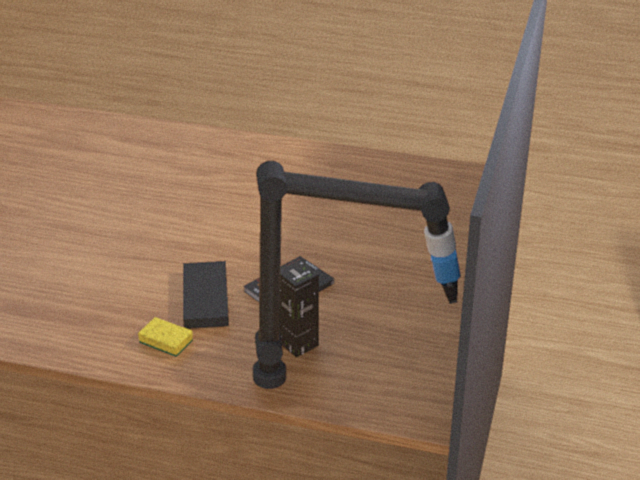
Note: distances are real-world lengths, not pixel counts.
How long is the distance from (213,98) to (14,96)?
2.853 feet

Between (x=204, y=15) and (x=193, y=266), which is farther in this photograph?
(x=204, y=15)

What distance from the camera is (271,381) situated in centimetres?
251.9

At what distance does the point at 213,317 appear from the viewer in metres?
2.69

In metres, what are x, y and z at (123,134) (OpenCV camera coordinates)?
(-0.565, -0.303, 3.409)

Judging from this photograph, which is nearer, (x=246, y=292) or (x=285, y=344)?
(x=285, y=344)

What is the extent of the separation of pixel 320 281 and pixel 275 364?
0.36 metres

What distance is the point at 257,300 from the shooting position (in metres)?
2.78

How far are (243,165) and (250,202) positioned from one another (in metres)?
0.19

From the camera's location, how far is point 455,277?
2400 millimetres

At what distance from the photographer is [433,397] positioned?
2516 mm

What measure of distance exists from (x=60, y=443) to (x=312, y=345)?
3.830 feet

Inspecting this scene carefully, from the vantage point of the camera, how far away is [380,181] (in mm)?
3207

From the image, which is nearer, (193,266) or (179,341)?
(179,341)

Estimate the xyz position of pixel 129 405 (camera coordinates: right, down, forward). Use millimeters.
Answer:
(-577, 501, 3592)

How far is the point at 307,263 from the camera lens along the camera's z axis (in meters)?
2.88

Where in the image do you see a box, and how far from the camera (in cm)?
(205, 295), 275.2 cm

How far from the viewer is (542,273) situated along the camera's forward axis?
4.13 m
